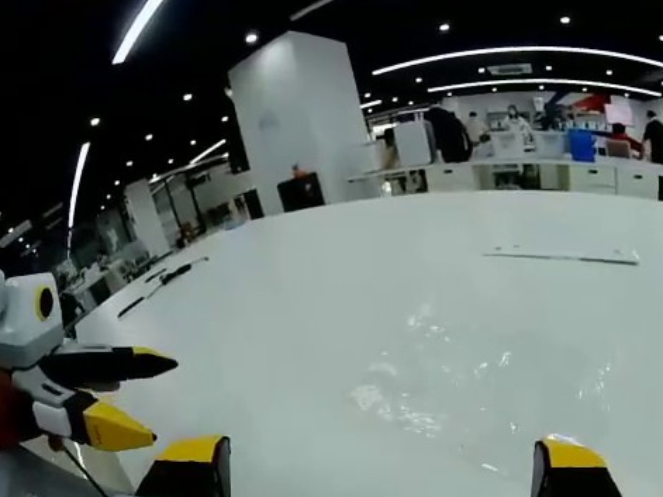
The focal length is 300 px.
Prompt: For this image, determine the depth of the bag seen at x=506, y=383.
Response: 213 millimeters

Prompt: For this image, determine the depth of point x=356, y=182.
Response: 2664 millimeters

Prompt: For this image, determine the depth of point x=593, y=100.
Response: 3349 millimeters

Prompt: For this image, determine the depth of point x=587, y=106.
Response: 3465 millimeters

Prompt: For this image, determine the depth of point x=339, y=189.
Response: 2604 millimeters

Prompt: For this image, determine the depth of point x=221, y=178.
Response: 5412 millimeters

